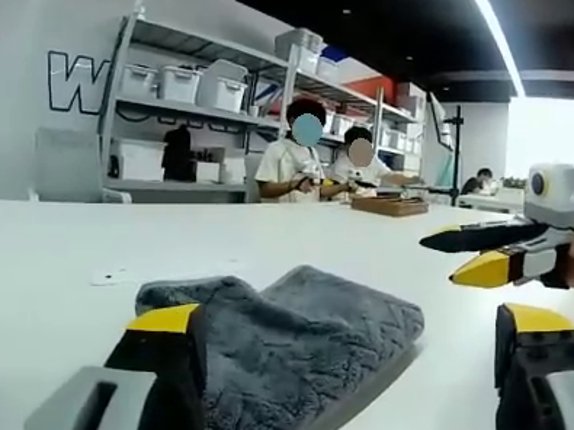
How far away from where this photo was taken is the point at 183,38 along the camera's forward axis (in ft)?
6.611

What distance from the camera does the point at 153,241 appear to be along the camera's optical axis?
0.595 metres

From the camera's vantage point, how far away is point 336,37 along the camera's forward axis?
11.525ft

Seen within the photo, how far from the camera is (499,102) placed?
4.530 m

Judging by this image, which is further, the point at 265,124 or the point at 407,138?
the point at 407,138

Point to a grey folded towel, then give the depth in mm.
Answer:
(292, 343), 228 mm

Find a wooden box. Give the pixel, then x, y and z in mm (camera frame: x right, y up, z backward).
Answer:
(385, 209), at (425, 18, -1282)

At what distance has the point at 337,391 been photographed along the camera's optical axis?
0.622 feet

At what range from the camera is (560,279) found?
0.697 ft

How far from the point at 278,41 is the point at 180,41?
3.814 feet

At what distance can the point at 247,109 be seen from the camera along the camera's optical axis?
2988 mm

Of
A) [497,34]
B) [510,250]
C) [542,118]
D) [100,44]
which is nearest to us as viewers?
[510,250]

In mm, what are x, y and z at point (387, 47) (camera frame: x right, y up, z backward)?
(1344, 2351, -3680)

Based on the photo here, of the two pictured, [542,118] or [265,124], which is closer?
[265,124]

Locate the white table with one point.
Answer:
(9,276)

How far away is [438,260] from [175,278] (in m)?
0.539

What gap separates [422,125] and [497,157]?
1728mm

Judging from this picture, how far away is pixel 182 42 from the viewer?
2.104 meters

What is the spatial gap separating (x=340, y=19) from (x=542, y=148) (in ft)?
14.108

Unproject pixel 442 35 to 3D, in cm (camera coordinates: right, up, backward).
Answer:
(193.9, 230.6, -309.0)
